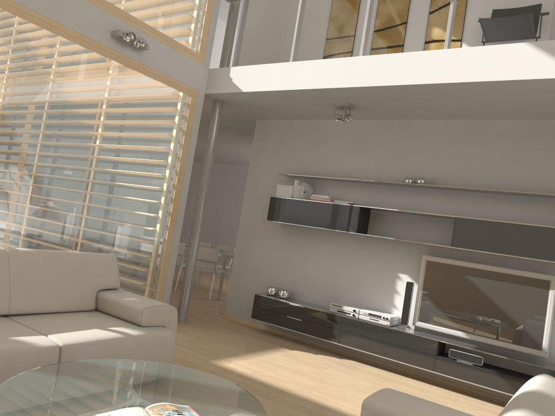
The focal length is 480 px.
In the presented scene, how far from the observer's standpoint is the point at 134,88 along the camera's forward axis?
4810mm

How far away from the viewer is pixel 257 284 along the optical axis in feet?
20.3

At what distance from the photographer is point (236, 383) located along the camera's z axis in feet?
12.5

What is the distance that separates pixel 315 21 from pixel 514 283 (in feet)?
13.0

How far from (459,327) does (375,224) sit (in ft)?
4.57

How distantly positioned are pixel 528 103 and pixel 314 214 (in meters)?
2.42

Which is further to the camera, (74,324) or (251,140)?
(251,140)

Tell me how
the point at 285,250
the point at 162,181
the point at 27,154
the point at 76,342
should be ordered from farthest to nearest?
the point at 285,250 → the point at 162,181 → the point at 27,154 → the point at 76,342

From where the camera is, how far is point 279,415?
129 inches

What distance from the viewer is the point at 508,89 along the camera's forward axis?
3969mm

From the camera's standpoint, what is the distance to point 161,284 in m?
5.37

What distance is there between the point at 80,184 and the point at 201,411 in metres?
2.92

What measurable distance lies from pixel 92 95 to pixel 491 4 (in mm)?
4138

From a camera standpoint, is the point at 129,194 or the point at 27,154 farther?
the point at 129,194

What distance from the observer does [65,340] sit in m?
2.78

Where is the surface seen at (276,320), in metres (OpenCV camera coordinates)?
(-0.02, 1.31, 5.61)

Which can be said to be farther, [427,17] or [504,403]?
[427,17]

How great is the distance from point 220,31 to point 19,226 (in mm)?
7117

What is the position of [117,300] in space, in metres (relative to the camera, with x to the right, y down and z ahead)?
(-1.17, 0.68, 3.51)

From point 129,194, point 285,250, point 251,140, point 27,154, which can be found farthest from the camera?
point 251,140

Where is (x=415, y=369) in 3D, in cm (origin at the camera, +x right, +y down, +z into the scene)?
(143, 166, 496)

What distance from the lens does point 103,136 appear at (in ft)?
15.0

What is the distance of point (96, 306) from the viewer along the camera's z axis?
363 centimetres
